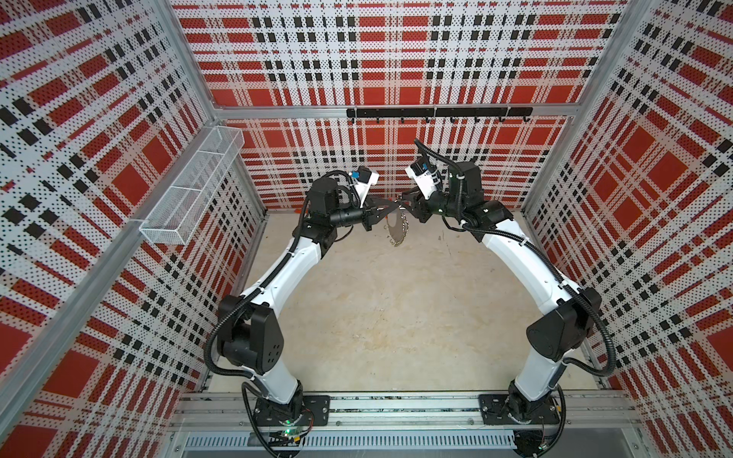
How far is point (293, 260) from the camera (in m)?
0.545
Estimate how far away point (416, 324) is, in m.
0.909
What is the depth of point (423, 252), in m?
1.102
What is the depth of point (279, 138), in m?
1.020
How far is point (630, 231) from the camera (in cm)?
75.4
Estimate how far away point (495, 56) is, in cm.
81.5
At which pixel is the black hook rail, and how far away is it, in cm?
(502, 112), 90.4 cm
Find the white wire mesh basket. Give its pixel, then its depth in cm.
(174, 220), 69.8 cm
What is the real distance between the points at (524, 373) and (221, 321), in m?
0.617
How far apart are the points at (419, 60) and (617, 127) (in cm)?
60.0
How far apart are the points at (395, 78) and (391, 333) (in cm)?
79.5
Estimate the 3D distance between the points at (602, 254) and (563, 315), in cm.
57.0
